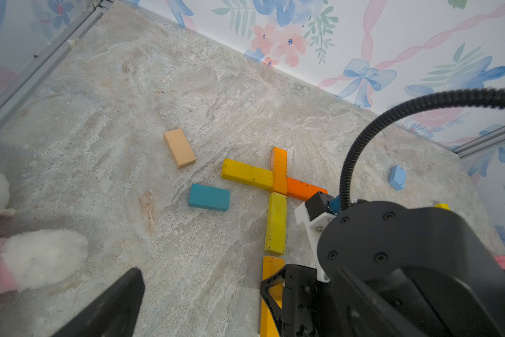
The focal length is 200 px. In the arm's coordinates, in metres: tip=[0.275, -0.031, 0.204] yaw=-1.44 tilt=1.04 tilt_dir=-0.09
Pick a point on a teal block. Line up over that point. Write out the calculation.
Teal block: at (208, 196)
Where the gripper would land: (187, 282)
Gap right in the picture ~ 0.016 m
Gap up in the picture ~ 0.103 m
Picture right, in the arm's axes = (cos(yaw), sin(yaw)) = (cos(-1.44), sin(-1.44)) = (0.130, -0.991)
Picture up, in the arm's axes = (-sin(yaw), cos(yaw)) = (0.991, 0.130)
Move = gap right * picture right + gap up * picture up = 0.016 * (0.130, -0.991) + 0.103 * (0.991, 0.130) = (0.104, -0.002) m
Goal = tip + move = (0.275, -0.031) + (0.104, -0.002) = (0.379, -0.033) m
Length of the move = sqrt(0.104**2 + (-0.002)**2) = 0.104 m
Lined up already (within 0.02 m)? 0.104 >= 0.02, so no
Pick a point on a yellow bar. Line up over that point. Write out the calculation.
Yellow bar: at (247, 174)
Where the gripper would land: (187, 282)
Gap right in the picture ~ 0.077 m
Gap up in the picture ~ 0.147 m
Picture right, in the arm's axes = (cos(yaw), sin(yaw)) = (cos(-1.44), sin(-1.44)) = (0.130, -0.991)
Picture up, in the arm's axes = (-sin(yaw), cos(yaw)) = (0.991, 0.130)
Move = gap right * picture right + gap up * picture up = 0.077 * (0.130, -0.991) + 0.147 * (0.991, 0.130) = (0.156, -0.057) m
Goal = tip + move = (0.275, -0.031) + (0.156, -0.057) = (0.431, -0.088) m
Length of the move = sqrt(0.156**2 + (-0.057)**2) = 0.166 m
Lined up already (within 0.02 m)? 0.166 >= 0.02, so no
